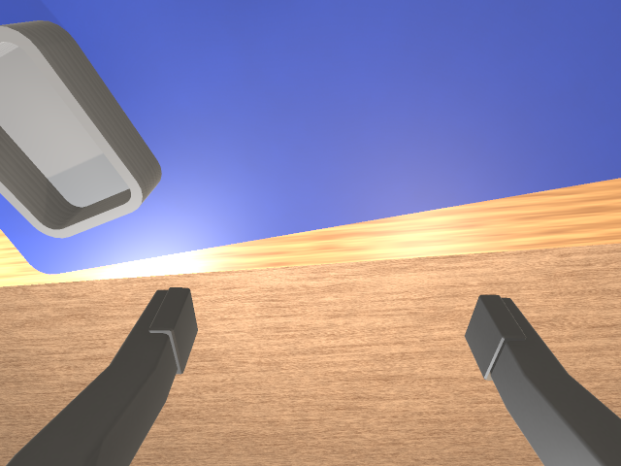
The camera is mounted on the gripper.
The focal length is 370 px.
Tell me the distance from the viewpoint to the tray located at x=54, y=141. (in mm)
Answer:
230 mm
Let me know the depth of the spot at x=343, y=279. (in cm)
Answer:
127.7 cm
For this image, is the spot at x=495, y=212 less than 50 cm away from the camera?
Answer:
yes
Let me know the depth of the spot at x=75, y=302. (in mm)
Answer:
1380 mm
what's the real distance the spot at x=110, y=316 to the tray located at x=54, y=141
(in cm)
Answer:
139.4 cm
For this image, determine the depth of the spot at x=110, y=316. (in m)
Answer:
1.420 m
